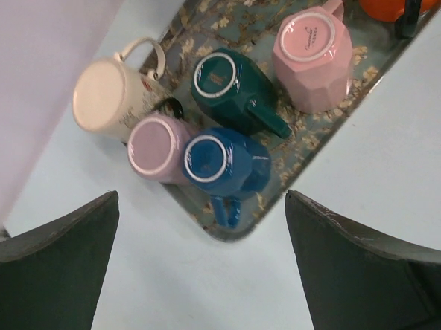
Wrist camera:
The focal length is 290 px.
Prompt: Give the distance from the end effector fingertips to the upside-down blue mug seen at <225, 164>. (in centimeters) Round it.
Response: It's 14cm.

